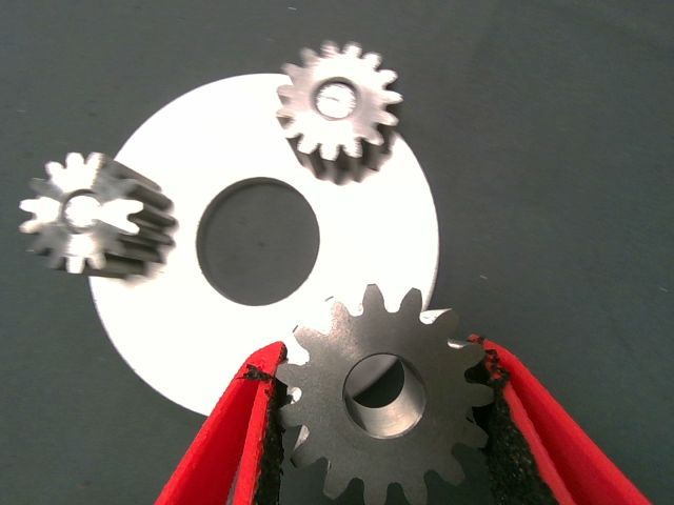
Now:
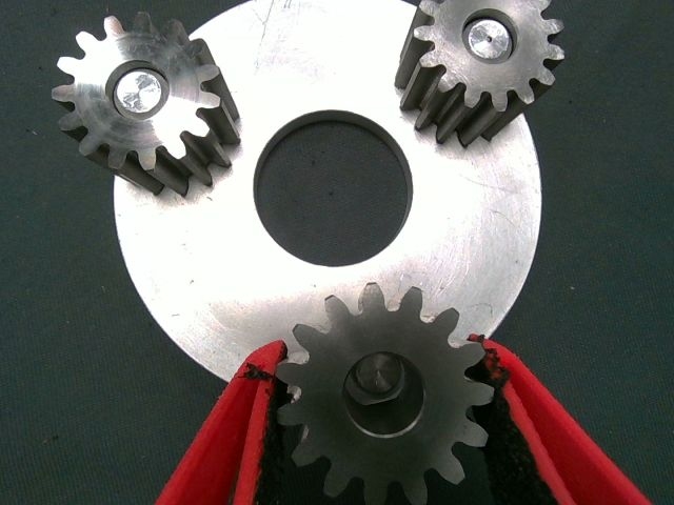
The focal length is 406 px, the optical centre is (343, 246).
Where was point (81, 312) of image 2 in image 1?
[89, 382]
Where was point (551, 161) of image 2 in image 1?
[440, 171]
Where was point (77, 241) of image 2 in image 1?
[75, 327]
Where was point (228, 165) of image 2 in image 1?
[170, 243]
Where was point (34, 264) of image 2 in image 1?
[47, 352]
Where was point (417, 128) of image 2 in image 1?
[315, 176]
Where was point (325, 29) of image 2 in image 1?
[225, 115]
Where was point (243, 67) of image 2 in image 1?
[168, 162]
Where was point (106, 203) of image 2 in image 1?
[90, 293]
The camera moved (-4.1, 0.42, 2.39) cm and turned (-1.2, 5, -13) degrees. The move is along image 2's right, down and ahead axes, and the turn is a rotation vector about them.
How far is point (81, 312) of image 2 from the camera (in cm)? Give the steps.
In image 1: (89, 382)
Lens distortion: small
Without the rotation = (89, 382) rotated by (1.2, -5, 13) degrees = (13, 313)
Disparity in x = 13 - 81 = -68 px
Pixels from centre = 13 - 343 = -330 px
Depth = (focal length × move right - pixels from centre × move ahead) / disparity = (406 × (-4.1) - (-330) × 2.39) / (-68) = (-1664.6 - (-788.7)) / (-68) = -875.9 / (-68) = 12.9 cm
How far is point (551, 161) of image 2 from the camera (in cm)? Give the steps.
In image 1: (440, 171)
Lens distortion: small
Without the rotation = (440, 171) rotated by (1.2, -5, 13) degrees = (419, 183)
Disparity in x = 419 - 551 = -132 px
Pixels from centre = 419 - 343 = 76 px
Depth = (focal length × move right - pixels from centre × move ahead) / disparity = (406 × (-4.1) - 76 × 2.39) / (-132) = (-1664.6 - 181.64) / (-132) = -1846.24 / (-132) = 14.0 cm
